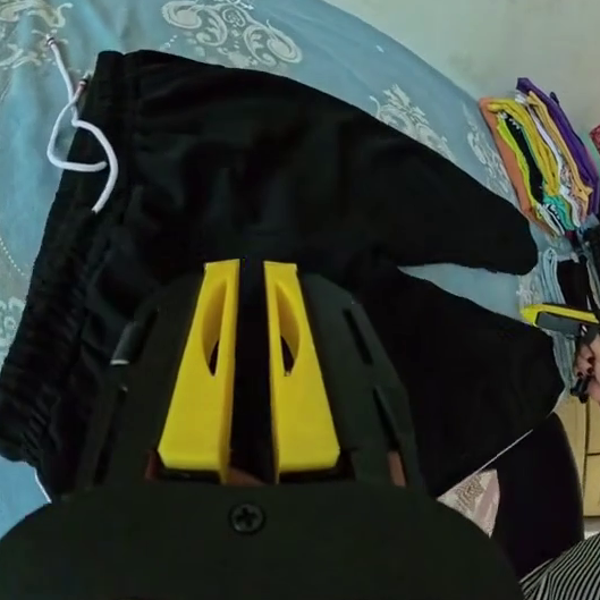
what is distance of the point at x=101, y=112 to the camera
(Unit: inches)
8.8 inches.
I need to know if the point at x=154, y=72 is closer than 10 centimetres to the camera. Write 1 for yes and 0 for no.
0
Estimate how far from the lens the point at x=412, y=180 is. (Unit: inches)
18.7 inches.
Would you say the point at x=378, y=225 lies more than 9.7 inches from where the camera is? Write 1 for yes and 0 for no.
1
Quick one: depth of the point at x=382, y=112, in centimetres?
51.2 centimetres.
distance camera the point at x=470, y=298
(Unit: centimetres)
48.3 centimetres.
